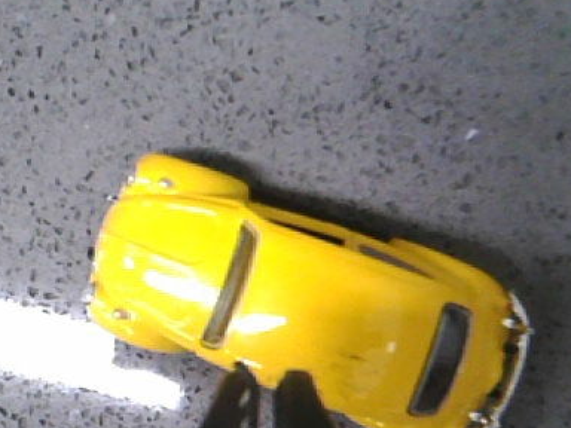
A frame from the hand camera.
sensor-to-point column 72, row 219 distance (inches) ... 7.8
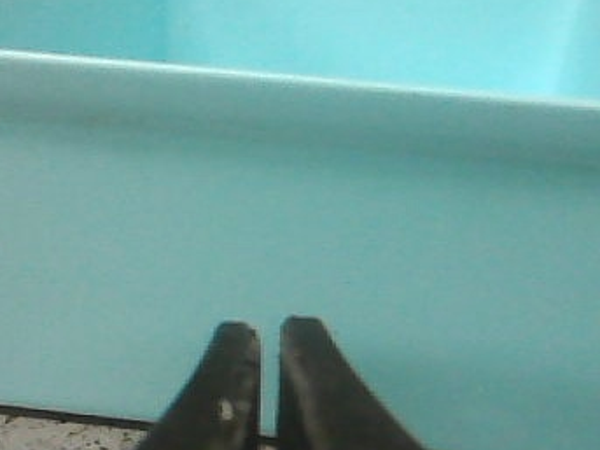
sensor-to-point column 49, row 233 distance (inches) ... 7.9
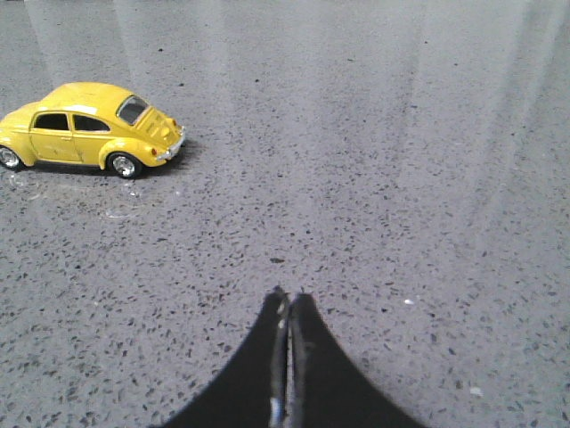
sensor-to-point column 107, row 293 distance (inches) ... 7.0
